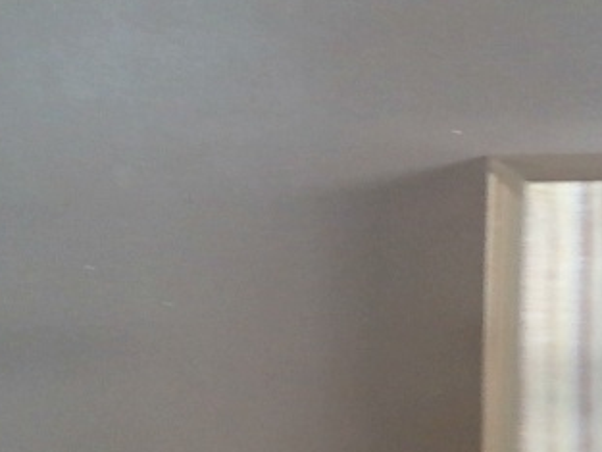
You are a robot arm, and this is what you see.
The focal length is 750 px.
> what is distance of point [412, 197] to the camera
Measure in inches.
About 22.0 in from the camera.
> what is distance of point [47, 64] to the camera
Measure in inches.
About 23.2 in from the camera.
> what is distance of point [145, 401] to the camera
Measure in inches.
About 24.3 in from the camera.
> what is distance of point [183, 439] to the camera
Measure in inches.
About 24.3 in from the camera.
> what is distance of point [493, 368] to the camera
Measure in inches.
About 20.7 in from the camera.
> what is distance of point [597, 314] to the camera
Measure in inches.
About 13.5 in from the camera.
